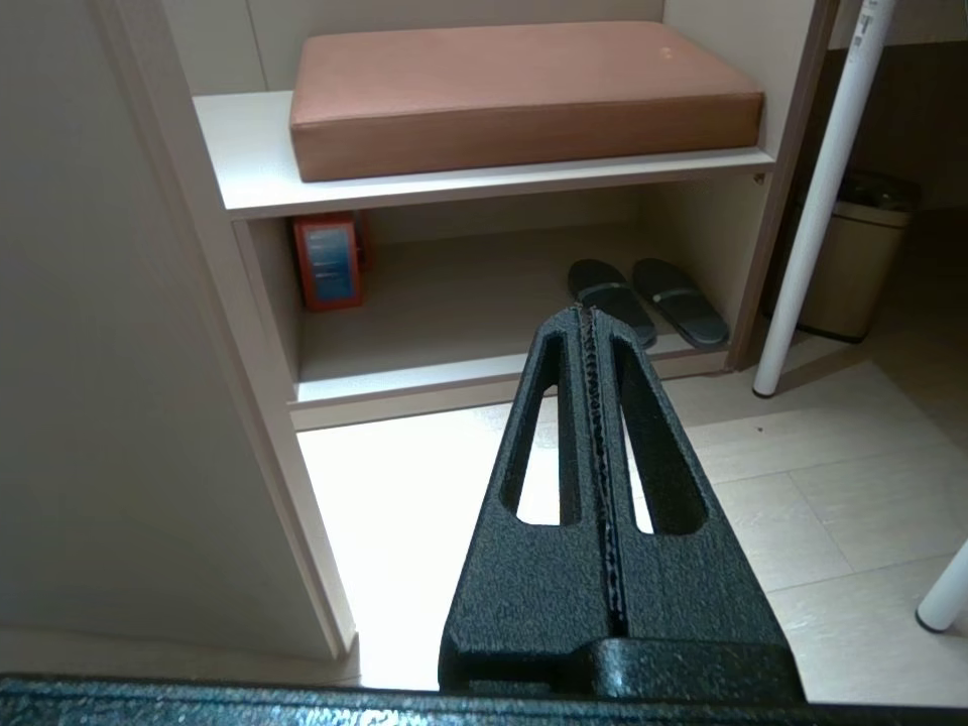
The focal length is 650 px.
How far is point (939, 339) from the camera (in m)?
1.342
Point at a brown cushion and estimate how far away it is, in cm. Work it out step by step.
Pixel: (505, 94)
Edges: (291, 110), (745, 75)
Span in the image = √((745 - 291)² + (110 - 75)²) = 455 px
Actual span ≈ 69.1 cm
Depth = focal length · actual span / span in the image = 650 · 69.1 / 455 = 98.7 cm
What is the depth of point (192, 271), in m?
0.458
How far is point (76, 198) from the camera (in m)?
0.434
